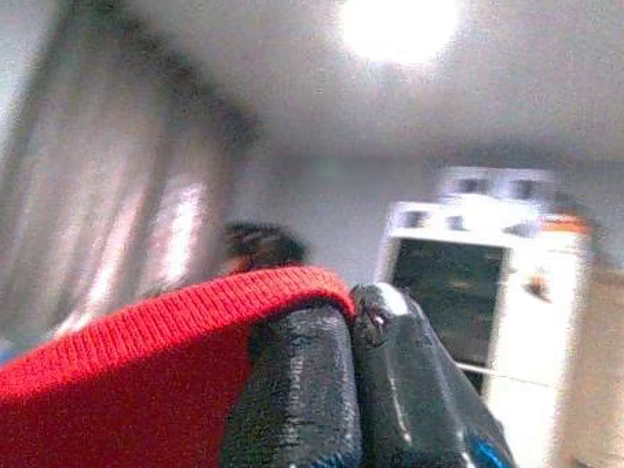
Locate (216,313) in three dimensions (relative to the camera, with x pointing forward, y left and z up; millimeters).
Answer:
(79, 13, -11)

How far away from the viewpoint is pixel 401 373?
68 millimetres

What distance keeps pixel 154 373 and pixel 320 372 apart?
2.7 centimetres

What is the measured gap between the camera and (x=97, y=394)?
80 millimetres

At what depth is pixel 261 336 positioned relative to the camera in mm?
75

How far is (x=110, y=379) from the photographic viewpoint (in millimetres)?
79

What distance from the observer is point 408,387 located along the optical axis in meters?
0.066

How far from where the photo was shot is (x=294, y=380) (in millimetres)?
64

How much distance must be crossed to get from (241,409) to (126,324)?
29 mm

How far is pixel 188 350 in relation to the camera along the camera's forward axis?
0.078 metres

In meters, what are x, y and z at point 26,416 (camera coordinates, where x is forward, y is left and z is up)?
(0.080, 0.042, -0.027)

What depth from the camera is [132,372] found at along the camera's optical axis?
0.257ft

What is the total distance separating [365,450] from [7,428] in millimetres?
55

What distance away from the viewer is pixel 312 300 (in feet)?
0.261

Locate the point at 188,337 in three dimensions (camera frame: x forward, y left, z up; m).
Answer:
(0.077, 0.017, -0.014)

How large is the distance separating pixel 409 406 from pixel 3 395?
0.190 feet
